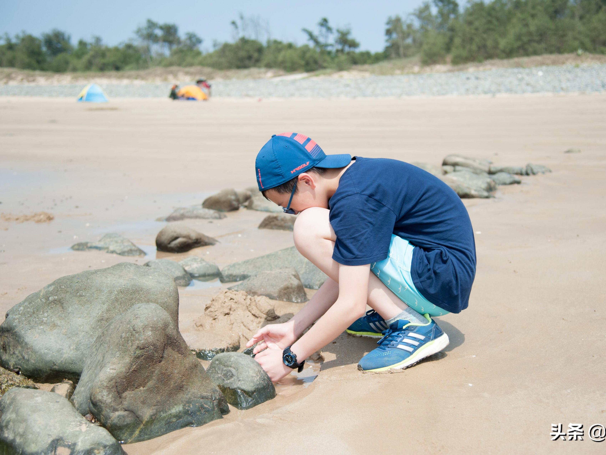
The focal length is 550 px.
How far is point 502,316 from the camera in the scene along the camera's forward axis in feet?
8.79

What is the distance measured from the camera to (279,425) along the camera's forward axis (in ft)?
5.93

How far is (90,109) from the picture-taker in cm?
1683

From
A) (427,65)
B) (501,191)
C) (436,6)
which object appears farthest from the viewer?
(436,6)

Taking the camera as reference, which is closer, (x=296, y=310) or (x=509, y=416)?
(x=509, y=416)

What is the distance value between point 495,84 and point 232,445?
57.9ft

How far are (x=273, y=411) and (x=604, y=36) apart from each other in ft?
104

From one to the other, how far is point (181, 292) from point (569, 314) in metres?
2.12

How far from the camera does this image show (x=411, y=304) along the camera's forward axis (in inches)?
88.5

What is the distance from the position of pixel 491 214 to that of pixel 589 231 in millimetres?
964

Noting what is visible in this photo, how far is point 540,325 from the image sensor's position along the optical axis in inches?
98.6

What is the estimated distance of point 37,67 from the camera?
49.8m

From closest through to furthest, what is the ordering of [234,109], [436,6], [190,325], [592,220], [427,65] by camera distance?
[190,325]
[592,220]
[234,109]
[427,65]
[436,6]

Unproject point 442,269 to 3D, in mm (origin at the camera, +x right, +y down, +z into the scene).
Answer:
(548, 166, 2139)

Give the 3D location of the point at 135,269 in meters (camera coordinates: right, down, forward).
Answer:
(-0.76, 0.19, 2.50)

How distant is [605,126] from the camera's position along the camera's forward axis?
9636 millimetres

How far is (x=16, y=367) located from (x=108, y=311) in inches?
16.6

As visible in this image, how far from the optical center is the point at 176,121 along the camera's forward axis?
1338 cm

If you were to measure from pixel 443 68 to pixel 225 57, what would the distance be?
20.2m

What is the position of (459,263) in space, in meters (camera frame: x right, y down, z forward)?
(0.62, 0.14, 2.16)

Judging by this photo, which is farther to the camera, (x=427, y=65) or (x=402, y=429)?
(x=427, y=65)

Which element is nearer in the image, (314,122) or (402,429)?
(402,429)

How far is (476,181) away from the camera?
234 inches
